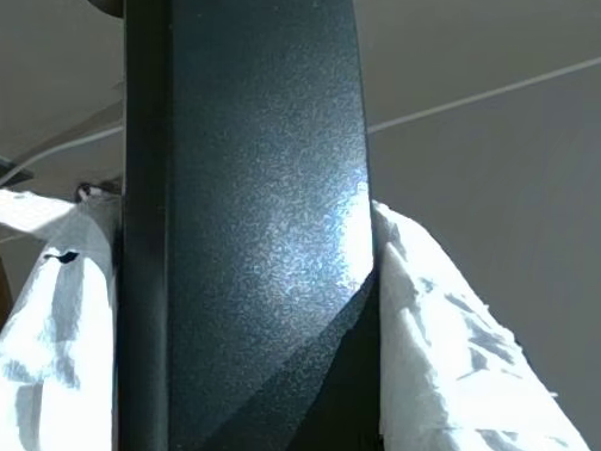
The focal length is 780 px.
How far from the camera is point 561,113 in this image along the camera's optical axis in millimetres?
994

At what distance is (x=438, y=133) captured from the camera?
1044mm

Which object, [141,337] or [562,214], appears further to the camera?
[562,214]

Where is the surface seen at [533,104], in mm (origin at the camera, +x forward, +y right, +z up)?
(1009, 278, 147)

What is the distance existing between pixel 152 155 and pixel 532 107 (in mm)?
966

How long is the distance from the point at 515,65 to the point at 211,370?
951 mm

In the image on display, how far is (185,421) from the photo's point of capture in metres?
0.088

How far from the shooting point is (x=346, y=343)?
9.7 cm

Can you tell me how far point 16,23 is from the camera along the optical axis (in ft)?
2.208

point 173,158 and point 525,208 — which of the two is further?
point 525,208

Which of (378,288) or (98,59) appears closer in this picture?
(378,288)

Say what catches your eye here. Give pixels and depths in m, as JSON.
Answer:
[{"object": "phone handset", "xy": [239, 242], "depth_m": 0.096}]

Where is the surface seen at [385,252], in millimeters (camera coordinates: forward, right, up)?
(102, 11, -3)

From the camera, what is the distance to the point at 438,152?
1038mm

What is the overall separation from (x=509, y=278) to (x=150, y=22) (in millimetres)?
905

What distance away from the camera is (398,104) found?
3.358 feet

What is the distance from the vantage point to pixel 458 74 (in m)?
0.974

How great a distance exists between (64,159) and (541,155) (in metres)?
0.587
